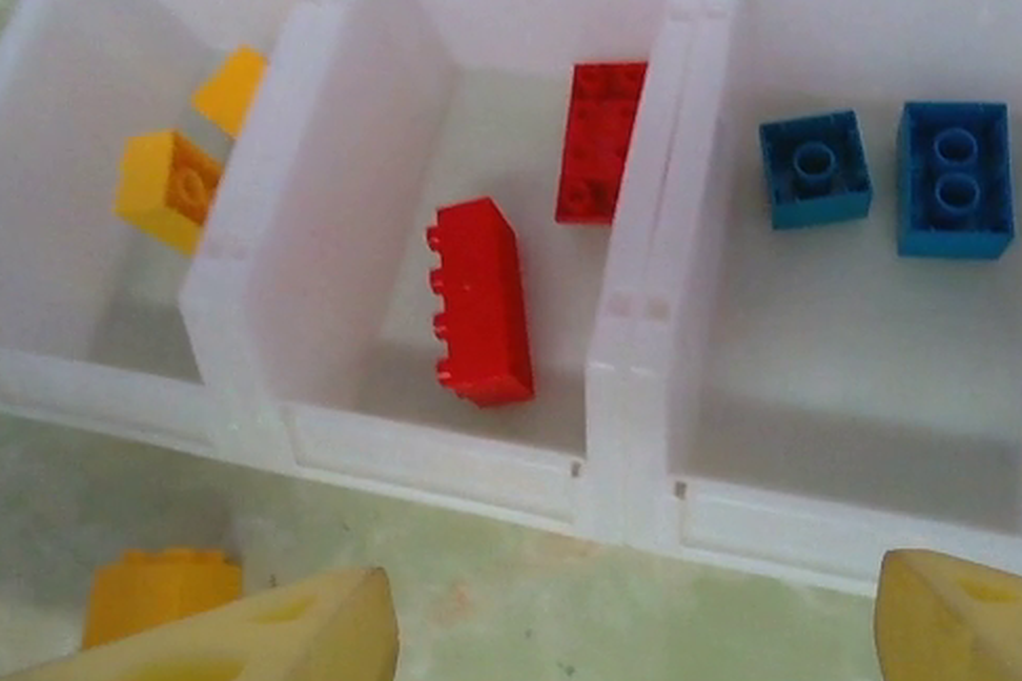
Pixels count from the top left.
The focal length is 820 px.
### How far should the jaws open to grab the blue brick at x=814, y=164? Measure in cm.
I'd put it at 3.2 cm.

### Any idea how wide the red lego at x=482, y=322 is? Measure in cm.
About 2.6 cm, judging by the image.

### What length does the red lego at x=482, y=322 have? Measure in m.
I'd say 0.069 m.

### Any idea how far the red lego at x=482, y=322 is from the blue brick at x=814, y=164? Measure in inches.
I get 4.8 in.

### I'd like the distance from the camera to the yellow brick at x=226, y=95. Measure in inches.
Close to 12.3 in.

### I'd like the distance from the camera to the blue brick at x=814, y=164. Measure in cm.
Close to 27.6 cm.

